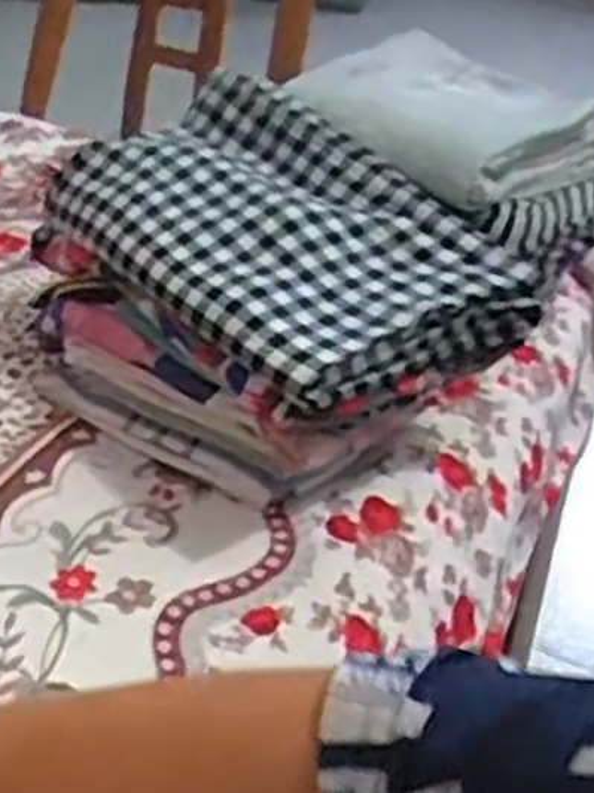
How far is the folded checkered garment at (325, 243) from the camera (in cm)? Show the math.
Opposite edges: (115, 139), (457, 375)
Physical size: about 24.1 cm
Apparent size = sqrt((457 - 115)^2 + (375 - 139)^2) = 416 px
Focal length: about 1190 px
Depth = focal length * physical size / apparent size = 1190 * 24.1 / 416 = 68.9 cm
